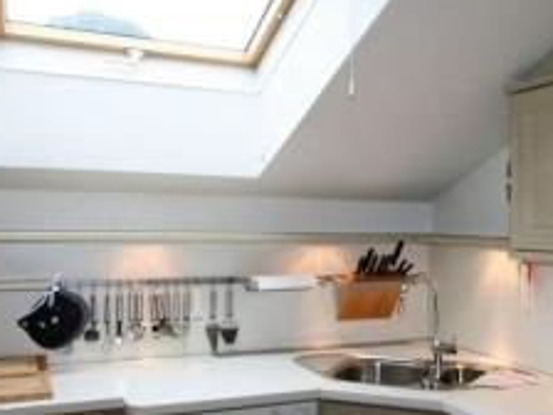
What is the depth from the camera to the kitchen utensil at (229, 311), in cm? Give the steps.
Opposite edges: (230, 284), (229, 346)
Physical span across the view ≈ 26.2 cm
Apparent span = √((230 − 229)² + (346 − 284)²) = 62 px
Focal length ≈ 670 px
Depth = focal length × physical span ÷ apparent span = 670 × 26.2 ÷ 62 = 283.1 cm
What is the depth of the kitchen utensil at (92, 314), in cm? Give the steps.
Opposite edges: (92, 287), (86, 341)
Physical span across the view ≈ 21.5 cm
Apparent span = √((92 − 86)² + (341 − 287)²) = 54 px
Depth = focal length × physical span ÷ apparent span = 670 × 21.5 ÷ 54 = 266.8 cm
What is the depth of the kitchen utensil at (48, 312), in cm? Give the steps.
Opposite edges: (33, 343), (81, 295)
Physical span across the view ≈ 25.7 cm
Apparent span = √((81 − 33)² + (343 − 295)²) = 68 px
Depth = focal length × physical span ÷ apparent span = 670 × 25.7 ÷ 68 = 253.2 cm
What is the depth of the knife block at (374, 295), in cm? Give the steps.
Opposite edges: (335, 296), (402, 296)
Physical span across the view ≈ 31.0 cm
Apparent span = 402 − 335 = 67 px
Depth = focal length × physical span ÷ apparent span = 670 × 31.0 ÷ 67 = 310.0 cm
